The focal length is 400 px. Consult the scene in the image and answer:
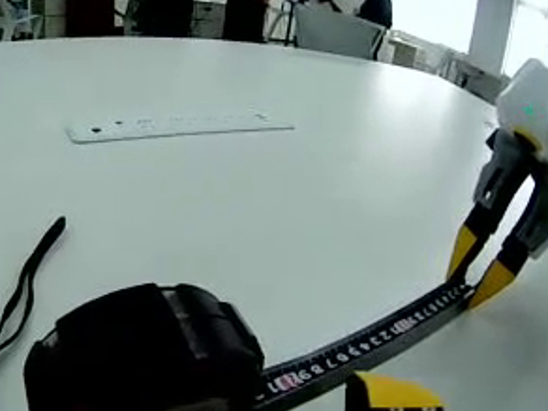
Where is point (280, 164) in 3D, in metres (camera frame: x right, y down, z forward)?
(0.008, -0.044, 0.426)

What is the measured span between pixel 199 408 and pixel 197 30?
3.457 meters

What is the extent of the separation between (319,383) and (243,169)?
0.240 meters

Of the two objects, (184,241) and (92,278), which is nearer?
(92,278)

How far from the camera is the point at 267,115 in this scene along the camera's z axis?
55.8 centimetres

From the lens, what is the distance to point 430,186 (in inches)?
19.53

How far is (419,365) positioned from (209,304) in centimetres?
17.8

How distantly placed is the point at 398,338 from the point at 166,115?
0.370 m

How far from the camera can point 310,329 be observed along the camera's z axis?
0.782 ft

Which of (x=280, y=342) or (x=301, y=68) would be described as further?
(x=301, y=68)

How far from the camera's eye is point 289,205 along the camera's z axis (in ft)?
1.169

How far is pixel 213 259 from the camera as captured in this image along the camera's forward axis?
10.47 inches

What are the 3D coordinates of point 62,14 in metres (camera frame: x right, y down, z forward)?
(-1.486, -1.480, 2.417)

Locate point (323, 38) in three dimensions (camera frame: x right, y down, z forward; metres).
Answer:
(0.232, -0.637, 1.460)

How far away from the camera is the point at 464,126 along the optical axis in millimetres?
934

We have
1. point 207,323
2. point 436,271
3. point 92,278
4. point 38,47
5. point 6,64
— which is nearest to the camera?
point 207,323

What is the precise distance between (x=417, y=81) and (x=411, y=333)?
133.2 centimetres

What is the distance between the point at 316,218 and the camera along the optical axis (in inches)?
13.80

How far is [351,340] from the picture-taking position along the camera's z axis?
9.07 inches

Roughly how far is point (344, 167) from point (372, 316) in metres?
0.234

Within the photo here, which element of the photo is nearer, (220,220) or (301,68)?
(220,220)

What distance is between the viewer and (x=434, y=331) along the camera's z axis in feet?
0.872

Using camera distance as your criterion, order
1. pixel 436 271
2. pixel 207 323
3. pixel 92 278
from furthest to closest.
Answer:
pixel 436 271 > pixel 92 278 > pixel 207 323
